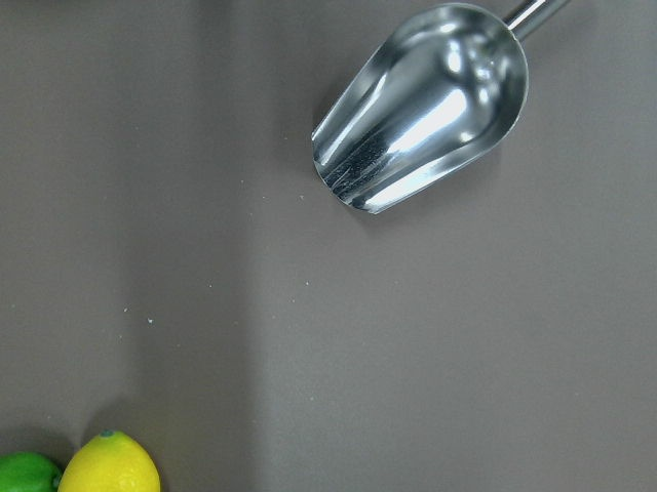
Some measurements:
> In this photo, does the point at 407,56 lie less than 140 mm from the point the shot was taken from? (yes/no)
no
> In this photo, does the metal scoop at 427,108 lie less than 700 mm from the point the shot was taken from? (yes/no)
yes
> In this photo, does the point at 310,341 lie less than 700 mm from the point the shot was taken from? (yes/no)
yes
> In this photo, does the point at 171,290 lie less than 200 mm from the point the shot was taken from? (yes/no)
no
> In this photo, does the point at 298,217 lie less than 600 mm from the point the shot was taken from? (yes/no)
yes
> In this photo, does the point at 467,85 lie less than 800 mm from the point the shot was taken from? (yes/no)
yes
